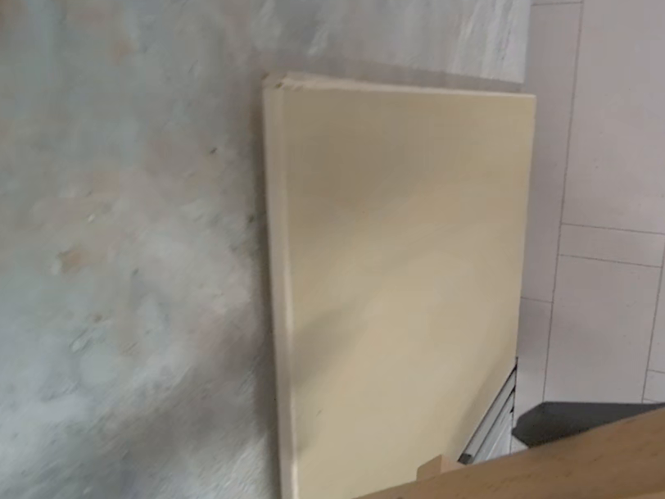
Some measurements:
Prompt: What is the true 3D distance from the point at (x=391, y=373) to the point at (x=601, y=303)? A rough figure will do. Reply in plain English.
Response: The point at (x=601, y=303) lies at a distance from the point at (x=391, y=373) of about 16 in.

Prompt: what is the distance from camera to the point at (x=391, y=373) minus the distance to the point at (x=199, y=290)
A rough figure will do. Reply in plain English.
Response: Seen from the camera, the point at (x=391, y=373) lies further off than the point at (x=199, y=290) by about 5 in.

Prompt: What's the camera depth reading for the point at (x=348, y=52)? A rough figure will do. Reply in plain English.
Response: The z-distance from the camera to the point at (x=348, y=52) is 11 in.

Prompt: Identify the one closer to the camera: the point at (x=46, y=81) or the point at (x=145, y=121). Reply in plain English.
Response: Comparing the point at (x=46, y=81) and the point at (x=145, y=121), the smaller distance from the camera belongs to the point at (x=46, y=81).

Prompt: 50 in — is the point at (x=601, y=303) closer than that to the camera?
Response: Yes.

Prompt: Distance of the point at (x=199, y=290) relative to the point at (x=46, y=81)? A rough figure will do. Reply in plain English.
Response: The point at (x=199, y=290) lies at a distance from the point at (x=46, y=81) of about 3 in.

